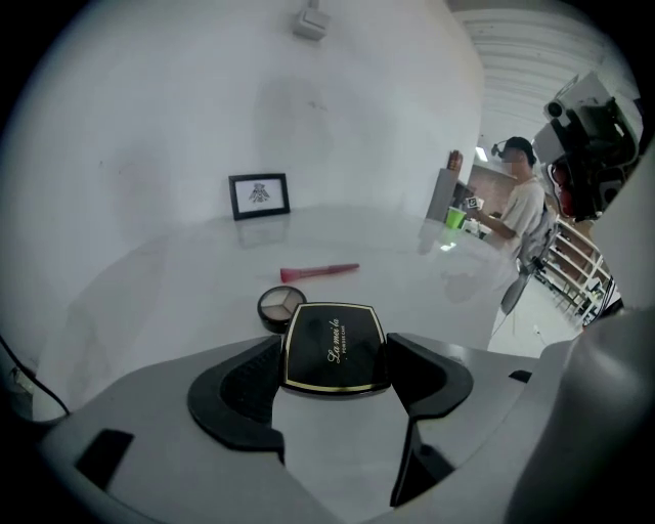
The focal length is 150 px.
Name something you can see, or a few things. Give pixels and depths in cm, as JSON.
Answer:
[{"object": "black compact", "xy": [337, 339], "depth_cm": 9.8}]

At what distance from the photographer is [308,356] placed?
8.8 centimetres

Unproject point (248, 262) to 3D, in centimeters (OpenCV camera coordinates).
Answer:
(-13.0, 0.3, 22.3)

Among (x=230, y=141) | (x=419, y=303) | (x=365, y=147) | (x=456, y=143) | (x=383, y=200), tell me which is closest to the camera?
(x=419, y=303)

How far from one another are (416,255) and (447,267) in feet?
0.237

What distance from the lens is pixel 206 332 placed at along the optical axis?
123mm

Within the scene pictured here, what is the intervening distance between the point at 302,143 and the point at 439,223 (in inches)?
23.54

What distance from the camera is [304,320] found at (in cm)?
10.5

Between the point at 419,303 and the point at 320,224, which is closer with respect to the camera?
the point at 419,303

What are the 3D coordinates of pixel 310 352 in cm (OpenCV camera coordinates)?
(-1.4, 6.0, 9.1)

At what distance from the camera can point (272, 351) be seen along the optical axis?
0.262 ft

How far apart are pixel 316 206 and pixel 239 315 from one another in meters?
0.442

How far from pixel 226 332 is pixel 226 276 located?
0.089m

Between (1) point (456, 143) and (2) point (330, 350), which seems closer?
(2) point (330, 350)

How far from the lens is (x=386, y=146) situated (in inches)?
21.12

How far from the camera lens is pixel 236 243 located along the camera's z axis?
10.50 inches

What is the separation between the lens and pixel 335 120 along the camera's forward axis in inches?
15.17

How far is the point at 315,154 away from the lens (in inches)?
16.42
